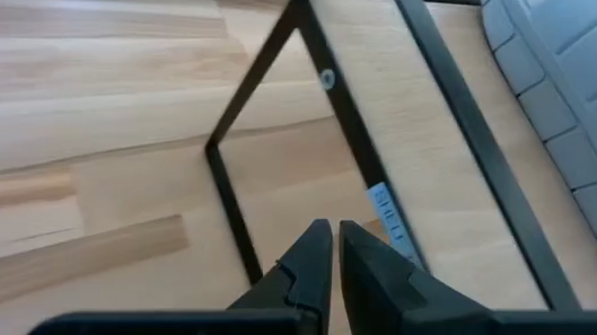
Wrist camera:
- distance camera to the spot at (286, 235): 25.3 centimetres.
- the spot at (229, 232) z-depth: 23.5 centimetres.
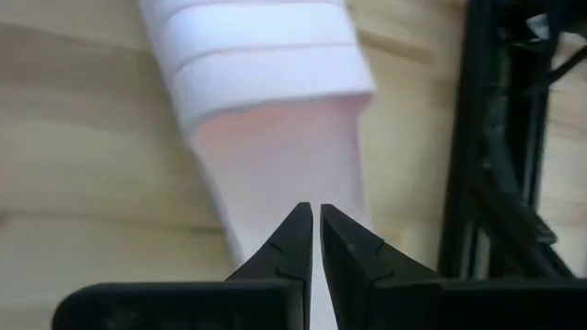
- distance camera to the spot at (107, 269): 15.9 centimetres.
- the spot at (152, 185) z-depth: 16.4 centimetres.
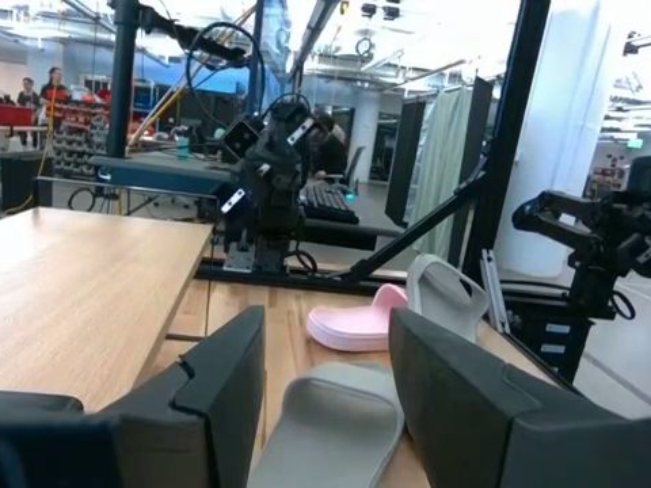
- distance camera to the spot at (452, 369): 7.4 centimetres.
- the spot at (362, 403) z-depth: 37.0 centimetres.
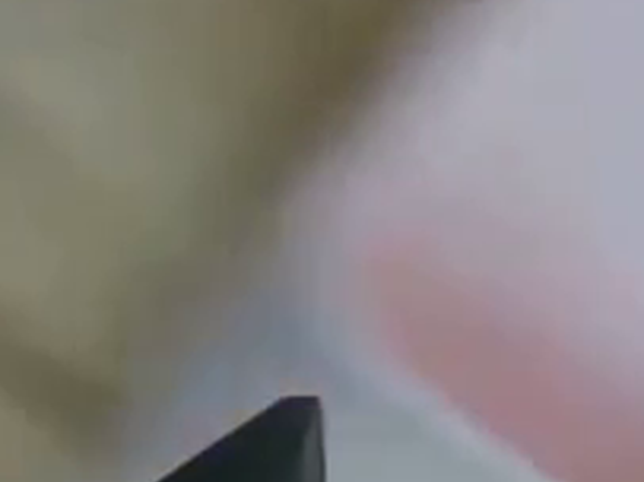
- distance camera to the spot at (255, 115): 17.7 centimetres.
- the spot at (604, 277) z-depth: 19.4 centimetres.
